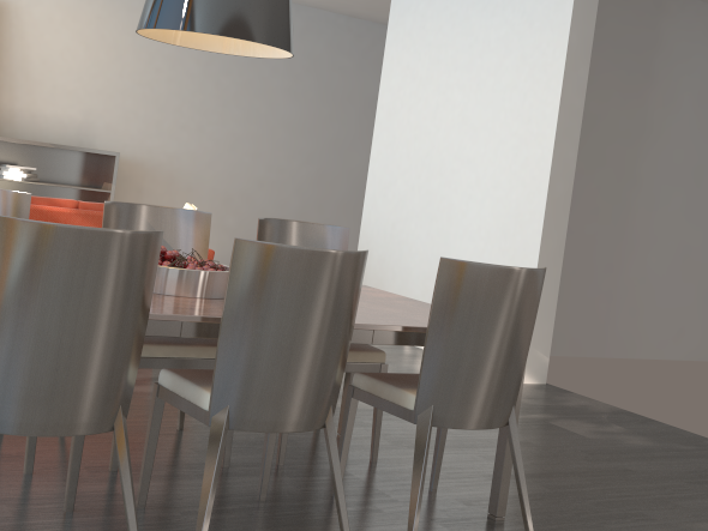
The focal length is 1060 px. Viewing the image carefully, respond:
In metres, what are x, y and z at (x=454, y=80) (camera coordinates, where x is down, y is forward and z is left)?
(-1.40, 7.98, -0.76)

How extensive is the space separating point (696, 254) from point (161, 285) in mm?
6841

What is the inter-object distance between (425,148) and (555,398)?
2420mm

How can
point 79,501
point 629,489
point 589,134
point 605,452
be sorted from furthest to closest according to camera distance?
1. point 589,134
2. point 605,452
3. point 629,489
4. point 79,501

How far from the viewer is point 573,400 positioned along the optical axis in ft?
22.1

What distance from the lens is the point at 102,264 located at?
2855 millimetres

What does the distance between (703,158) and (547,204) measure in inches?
116

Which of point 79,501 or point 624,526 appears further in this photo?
point 624,526

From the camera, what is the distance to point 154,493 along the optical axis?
3.81m

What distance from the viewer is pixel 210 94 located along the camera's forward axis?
11.8 metres

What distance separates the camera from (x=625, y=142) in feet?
28.7

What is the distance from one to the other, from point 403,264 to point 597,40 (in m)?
2.40

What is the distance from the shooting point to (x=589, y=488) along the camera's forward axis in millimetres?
4647

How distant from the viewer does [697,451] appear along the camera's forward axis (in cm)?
570

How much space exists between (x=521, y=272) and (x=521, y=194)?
12.2 feet

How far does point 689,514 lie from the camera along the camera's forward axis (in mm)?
4433

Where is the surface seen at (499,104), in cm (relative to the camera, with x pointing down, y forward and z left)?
(-115, 750, -104)

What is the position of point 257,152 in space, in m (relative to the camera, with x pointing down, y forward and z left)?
(-1.30, 12.20, 1.11)

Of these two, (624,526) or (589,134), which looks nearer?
(624,526)

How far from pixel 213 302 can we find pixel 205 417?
464 mm

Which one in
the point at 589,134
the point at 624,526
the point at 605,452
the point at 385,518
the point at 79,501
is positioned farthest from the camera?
the point at 589,134

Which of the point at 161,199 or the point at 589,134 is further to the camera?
the point at 161,199

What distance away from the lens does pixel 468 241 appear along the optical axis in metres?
7.70
